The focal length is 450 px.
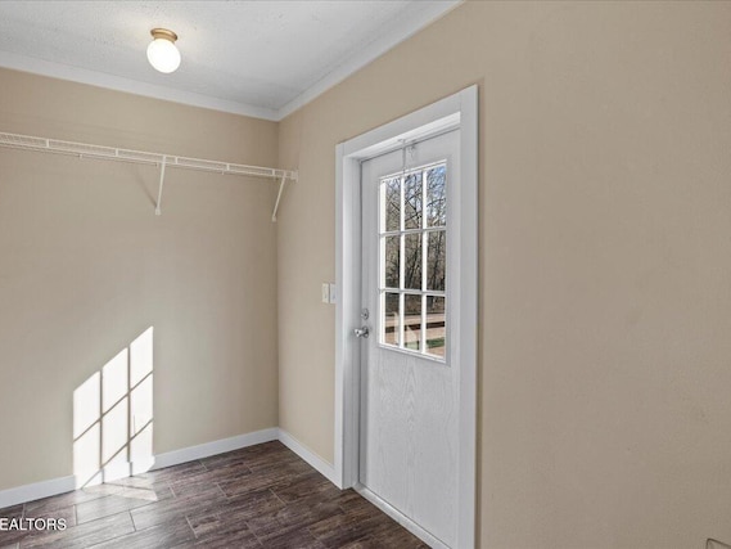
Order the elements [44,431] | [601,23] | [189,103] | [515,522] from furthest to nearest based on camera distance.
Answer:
[189,103]
[44,431]
[515,522]
[601,23]

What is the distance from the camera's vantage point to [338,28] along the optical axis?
85.2 inches

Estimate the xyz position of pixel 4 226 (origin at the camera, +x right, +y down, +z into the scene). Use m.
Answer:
(-1.92, -0.25, 2.36)

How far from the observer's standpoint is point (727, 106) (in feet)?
3.64

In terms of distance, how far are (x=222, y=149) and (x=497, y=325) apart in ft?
7.49

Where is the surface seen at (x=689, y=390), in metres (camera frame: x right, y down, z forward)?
(0.85, 0.30, 1.18)

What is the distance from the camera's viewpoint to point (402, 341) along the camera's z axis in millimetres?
2289

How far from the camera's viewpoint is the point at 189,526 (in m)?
2.21

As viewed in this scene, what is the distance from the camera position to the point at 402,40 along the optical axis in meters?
2.10

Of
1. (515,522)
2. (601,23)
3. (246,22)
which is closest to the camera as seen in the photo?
(601,23)

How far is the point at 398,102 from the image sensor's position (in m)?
2.14

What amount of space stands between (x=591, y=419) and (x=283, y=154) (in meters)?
2.61

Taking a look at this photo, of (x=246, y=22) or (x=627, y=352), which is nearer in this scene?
(x=627, y=352)

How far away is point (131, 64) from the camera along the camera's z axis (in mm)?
2528

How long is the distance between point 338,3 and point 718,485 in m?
2.15

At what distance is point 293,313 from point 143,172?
51.4 inches

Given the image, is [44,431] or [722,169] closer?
[722,169]

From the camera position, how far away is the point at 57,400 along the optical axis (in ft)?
8.23

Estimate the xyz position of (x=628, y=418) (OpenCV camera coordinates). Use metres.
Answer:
(0.76, 0.42, 1.30)

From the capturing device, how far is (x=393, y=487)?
2341 millimetres

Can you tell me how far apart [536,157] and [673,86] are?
43 centimetres

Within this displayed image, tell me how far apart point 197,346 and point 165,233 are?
0.77 metres

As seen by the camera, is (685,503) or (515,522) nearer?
(685,503)
